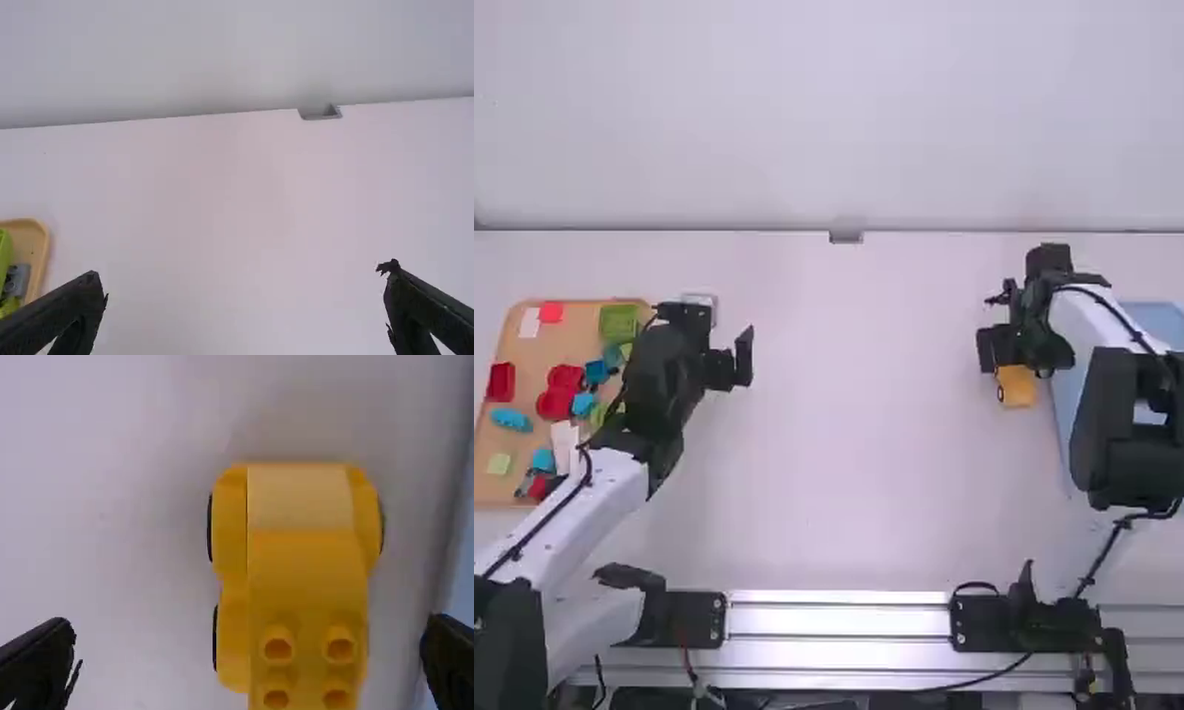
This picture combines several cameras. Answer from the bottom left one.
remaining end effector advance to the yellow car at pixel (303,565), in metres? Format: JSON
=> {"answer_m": 0.009}
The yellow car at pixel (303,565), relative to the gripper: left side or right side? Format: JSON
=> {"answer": "right"}
